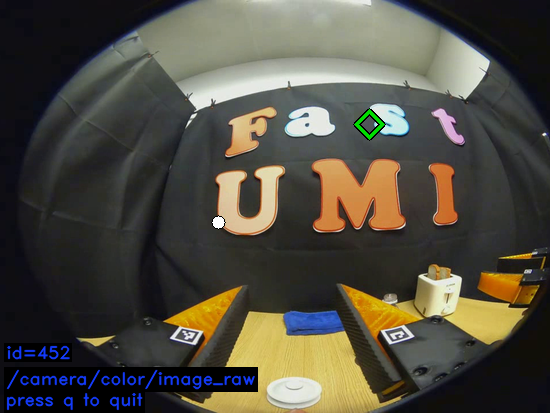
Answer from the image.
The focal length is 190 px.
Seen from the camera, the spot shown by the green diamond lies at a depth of 71.9 cm.
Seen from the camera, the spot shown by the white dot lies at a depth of 80.1 cm.
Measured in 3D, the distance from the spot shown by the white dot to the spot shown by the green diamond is 89.3 cm.
